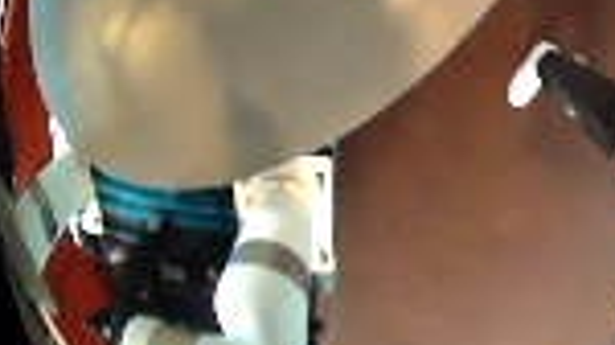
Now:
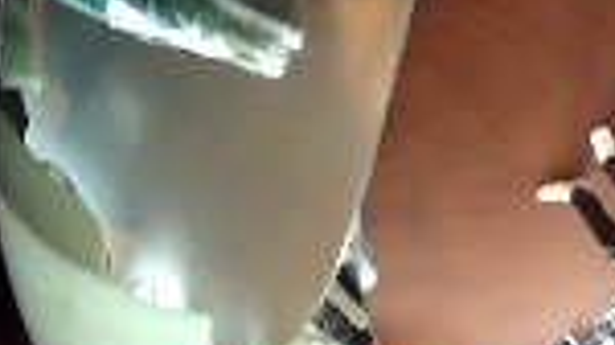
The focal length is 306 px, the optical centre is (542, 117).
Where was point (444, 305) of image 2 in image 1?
out of view
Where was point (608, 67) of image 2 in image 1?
[575, 149]
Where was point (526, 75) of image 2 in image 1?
[506, 141]
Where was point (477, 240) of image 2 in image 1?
[431, 302]
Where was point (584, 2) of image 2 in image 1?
hidden
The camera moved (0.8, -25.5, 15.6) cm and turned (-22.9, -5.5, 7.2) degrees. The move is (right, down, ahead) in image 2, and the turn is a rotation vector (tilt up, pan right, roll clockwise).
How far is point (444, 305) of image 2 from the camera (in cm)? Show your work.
Match in image 1: out of view, so can't triangulate
Depth by eye ≈ 172.5 cm
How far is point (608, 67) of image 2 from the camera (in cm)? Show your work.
Match in image 1: (575, 149)
Lens distortion: small
Without the rotation = (575, 149) rotated by (22.9, 5.5, -7.2) degrees = (603, 17)
Shift in y = 17 - 67 = -50 px
Pixels from centre = 17 - 117 = -100 px
Depth = (focal length × move down - pixels from centre × move ahead) / shift = (306 × (-25.5) - (-100) × 15.6) / (-50) = (-7803 - (-1560)) / (-50) = -6243 / (-50) = 124.9 cm
